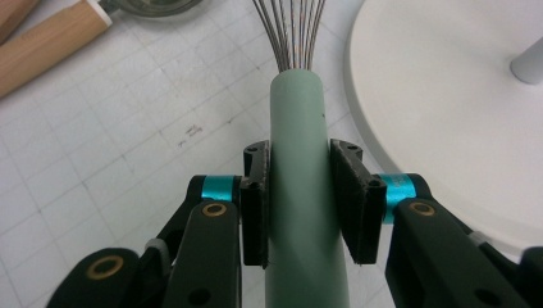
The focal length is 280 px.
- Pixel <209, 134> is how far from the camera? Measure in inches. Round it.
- Depth: 6 inches.
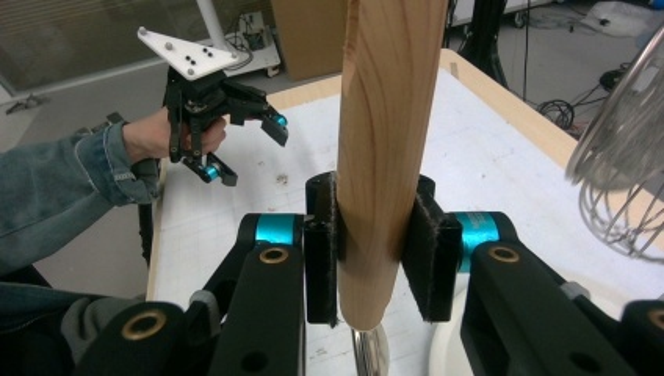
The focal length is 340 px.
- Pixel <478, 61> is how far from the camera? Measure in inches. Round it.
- Depth: 53 inches.
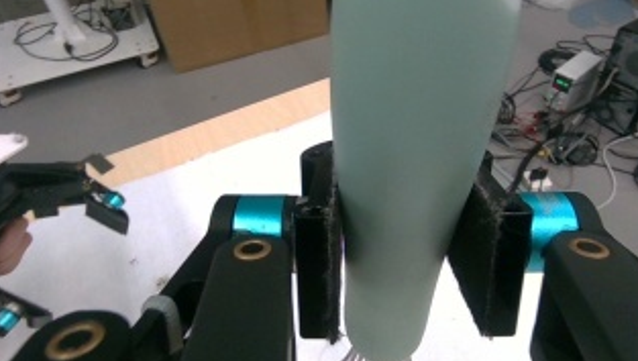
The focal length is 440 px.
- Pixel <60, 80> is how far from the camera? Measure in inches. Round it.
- Depth: 77 inches.
